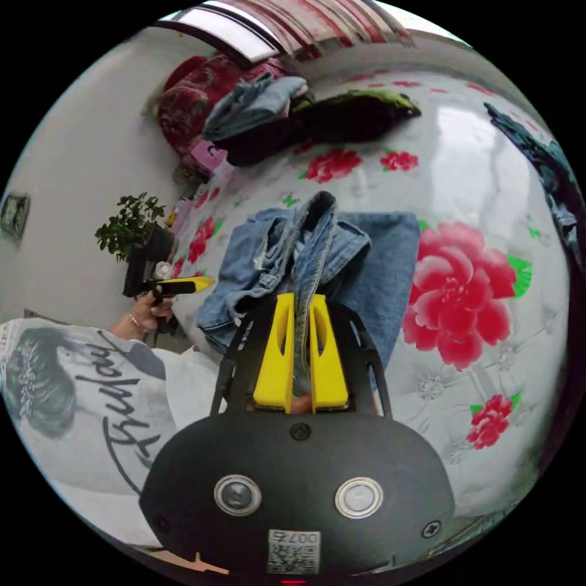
Of pixel (171, 232) and pixel (384, 171), the one nearer the lens is pixel (384, 171).
Relative to the camera, pixel (394, 376) sits at a depth of 23 centimeters.
Measured in 3D, the distance from pixel (155, 231) to pixel (384, 171) is 123 centimeters.
